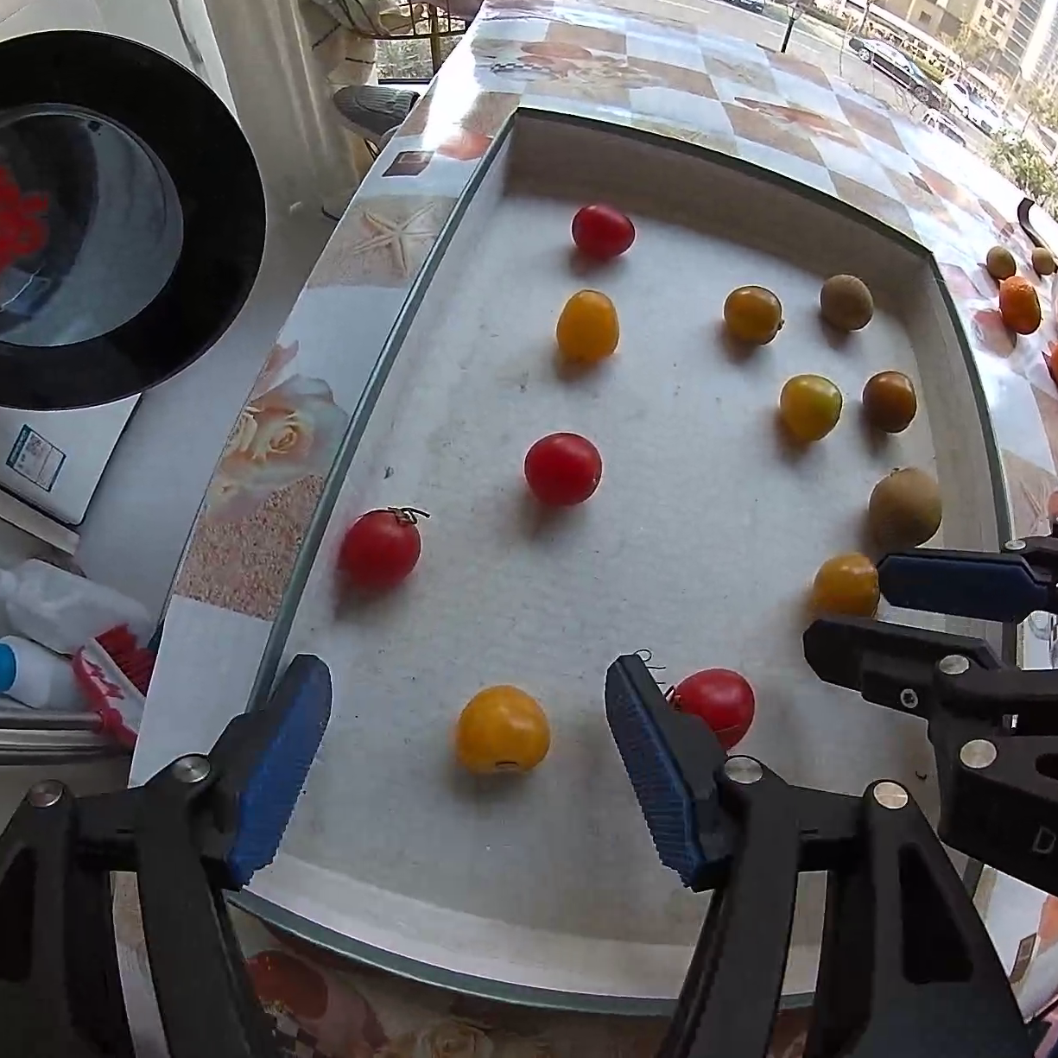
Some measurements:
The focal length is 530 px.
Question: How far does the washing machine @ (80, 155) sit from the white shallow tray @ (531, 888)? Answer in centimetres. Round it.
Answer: 85 centimetres.

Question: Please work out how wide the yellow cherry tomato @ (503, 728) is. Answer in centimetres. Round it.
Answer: 2 centimetres.

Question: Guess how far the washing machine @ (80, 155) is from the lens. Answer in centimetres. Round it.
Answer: 43 centimetres.

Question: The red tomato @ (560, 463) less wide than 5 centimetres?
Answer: Yes.

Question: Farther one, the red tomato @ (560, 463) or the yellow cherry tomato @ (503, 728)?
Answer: The red tomato.

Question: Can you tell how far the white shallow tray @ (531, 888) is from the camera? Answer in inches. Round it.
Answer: 5 inches.

